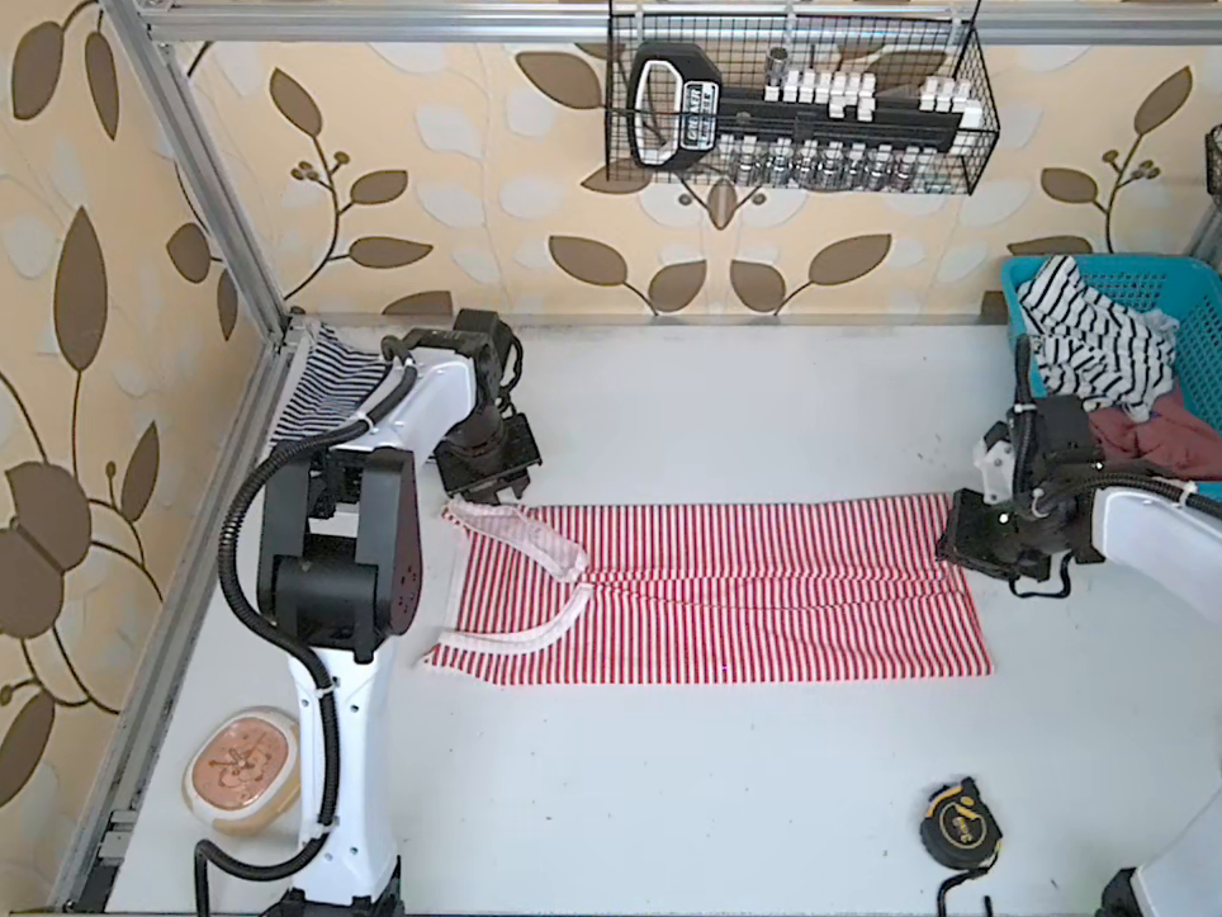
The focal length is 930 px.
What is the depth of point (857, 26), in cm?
92.3
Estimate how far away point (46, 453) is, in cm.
82.5
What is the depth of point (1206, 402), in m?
1.105
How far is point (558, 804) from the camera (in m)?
0.853
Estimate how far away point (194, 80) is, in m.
1.006
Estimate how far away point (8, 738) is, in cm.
77.9
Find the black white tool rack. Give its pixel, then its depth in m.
(794, 126), 0.857 m
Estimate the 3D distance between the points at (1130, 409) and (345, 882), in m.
0.934
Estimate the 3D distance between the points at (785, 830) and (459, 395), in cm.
48.1
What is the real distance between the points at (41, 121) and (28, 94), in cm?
2.8
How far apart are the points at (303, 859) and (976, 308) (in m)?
1.014
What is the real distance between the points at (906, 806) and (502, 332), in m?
0.583
